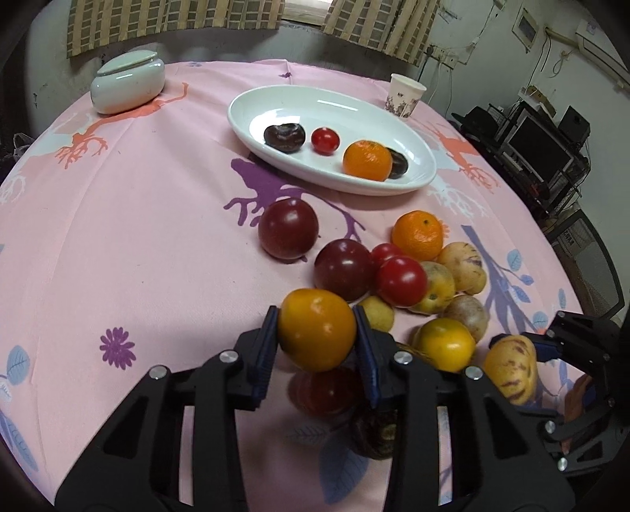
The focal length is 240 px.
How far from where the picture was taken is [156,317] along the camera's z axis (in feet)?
0.382

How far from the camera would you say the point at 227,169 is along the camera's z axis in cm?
19.4

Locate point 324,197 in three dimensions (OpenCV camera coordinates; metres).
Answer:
(0.008, -0.045, 0.204)

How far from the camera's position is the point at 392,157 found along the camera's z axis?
0.235m

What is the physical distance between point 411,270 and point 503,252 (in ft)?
0.725

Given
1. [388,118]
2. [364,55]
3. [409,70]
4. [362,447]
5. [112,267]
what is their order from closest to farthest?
[362,447], [112,267], [388,118], [364,55], [409,70]

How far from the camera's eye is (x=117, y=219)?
141 millimetres

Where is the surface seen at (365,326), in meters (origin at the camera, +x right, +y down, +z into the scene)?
(0.022, 0.033, 0.101)

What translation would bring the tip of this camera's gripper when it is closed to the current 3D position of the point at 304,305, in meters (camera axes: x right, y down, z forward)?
(-0.004, -0.011, -0.030)

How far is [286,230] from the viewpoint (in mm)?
144

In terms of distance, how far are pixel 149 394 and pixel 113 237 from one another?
13.7cm

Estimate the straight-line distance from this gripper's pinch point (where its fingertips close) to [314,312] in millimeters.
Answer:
33

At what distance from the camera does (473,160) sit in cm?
37.6

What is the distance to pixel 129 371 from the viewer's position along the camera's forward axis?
0.092 meters

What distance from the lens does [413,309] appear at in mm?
156

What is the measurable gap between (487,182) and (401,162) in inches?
9.26

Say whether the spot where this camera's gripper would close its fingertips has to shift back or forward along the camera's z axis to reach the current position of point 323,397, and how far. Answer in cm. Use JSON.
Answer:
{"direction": "back", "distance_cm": 3.2}

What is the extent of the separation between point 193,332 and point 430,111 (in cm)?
68.2

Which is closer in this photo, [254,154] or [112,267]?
[112,267]

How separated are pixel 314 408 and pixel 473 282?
14.9 centimetres

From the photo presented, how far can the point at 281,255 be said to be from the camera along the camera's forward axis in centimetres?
15.3

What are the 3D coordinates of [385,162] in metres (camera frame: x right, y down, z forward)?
(0.064, -0.080, 0.204)

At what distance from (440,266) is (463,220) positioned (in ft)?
0.488

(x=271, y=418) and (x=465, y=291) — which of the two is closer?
(x=271, y=418)

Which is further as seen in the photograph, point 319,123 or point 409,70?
point 409,70

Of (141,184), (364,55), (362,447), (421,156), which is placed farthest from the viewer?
(364,55)

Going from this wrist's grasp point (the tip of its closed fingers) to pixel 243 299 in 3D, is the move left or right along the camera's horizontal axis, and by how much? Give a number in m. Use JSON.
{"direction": "left", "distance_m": 0.043}
